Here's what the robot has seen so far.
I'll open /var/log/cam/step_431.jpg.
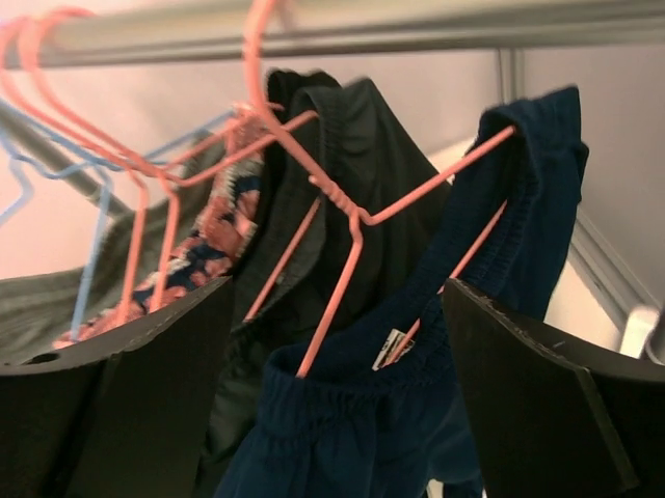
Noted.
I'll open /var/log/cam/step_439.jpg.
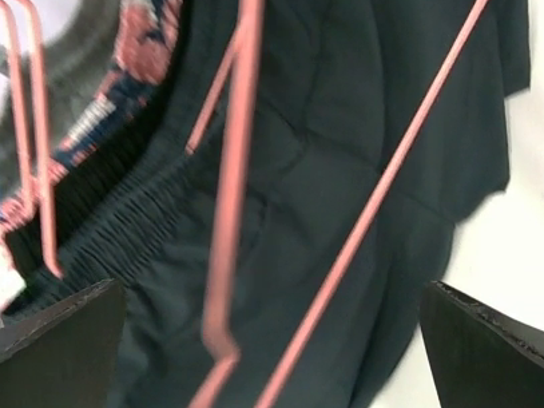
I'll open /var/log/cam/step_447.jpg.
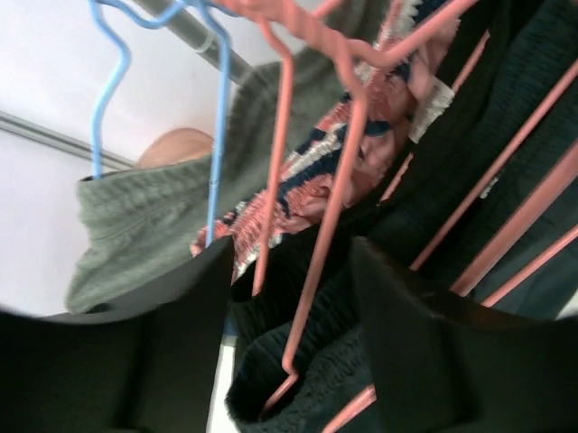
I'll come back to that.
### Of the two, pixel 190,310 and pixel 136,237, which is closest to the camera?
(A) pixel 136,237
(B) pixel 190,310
B

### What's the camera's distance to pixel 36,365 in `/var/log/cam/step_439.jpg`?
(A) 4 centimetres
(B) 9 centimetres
B

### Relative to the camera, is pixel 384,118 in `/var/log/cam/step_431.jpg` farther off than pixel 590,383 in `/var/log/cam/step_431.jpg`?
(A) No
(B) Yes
B

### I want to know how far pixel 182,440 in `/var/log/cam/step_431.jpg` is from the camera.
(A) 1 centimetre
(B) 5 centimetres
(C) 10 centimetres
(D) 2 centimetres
C

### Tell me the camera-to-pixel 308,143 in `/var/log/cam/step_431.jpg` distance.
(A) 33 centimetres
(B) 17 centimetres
A

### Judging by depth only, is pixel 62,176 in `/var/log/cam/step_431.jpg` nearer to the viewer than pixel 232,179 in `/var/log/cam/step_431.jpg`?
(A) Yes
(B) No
B

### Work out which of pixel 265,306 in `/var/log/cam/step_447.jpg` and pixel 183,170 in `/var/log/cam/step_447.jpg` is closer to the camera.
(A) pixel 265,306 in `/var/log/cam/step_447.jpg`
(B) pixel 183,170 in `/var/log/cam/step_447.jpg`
A

